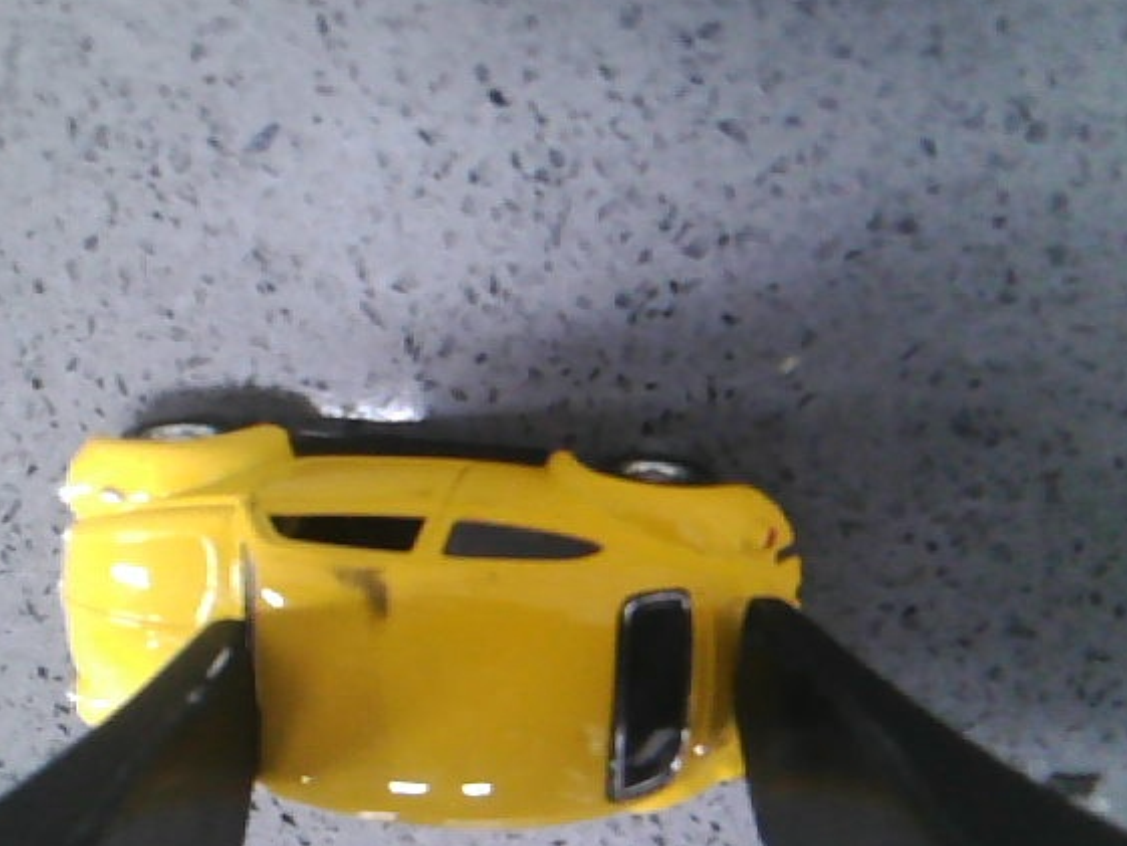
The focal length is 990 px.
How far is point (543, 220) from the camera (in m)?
0.140
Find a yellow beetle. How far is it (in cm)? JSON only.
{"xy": [493, 640], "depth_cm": 10.9}
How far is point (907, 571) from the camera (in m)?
0.141
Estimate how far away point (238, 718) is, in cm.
10.2
